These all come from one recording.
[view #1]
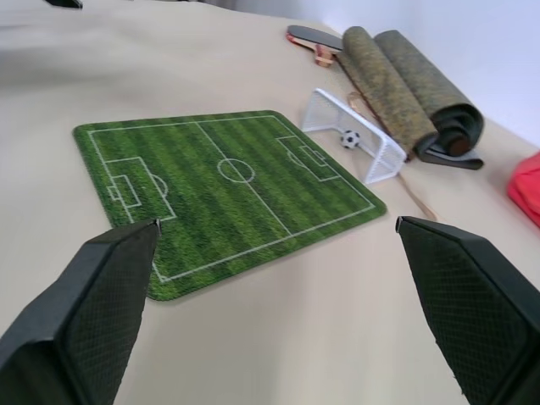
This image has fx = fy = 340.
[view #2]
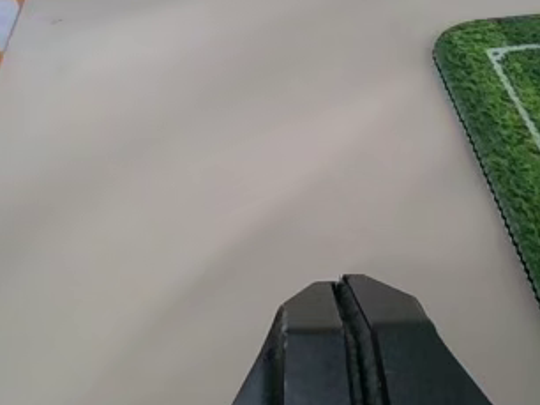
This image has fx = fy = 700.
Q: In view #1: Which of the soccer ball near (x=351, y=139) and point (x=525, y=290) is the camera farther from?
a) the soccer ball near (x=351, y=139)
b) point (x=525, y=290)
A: a
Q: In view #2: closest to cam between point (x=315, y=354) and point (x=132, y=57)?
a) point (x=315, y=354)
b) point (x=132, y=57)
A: a
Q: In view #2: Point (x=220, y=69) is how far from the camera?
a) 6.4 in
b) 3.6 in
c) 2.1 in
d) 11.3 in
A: a
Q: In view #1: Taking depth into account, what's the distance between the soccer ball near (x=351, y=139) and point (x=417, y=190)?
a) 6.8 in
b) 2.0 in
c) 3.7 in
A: c
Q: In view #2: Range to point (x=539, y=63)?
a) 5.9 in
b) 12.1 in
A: a
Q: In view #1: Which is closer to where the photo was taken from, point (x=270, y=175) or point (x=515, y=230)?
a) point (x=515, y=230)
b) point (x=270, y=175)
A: b
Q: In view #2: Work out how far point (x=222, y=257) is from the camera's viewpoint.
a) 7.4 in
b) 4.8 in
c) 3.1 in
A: b
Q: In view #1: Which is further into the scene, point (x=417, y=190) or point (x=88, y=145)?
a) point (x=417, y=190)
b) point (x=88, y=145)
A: a
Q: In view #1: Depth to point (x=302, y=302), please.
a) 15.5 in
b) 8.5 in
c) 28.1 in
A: b
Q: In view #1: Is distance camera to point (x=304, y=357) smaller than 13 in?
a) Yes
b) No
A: a
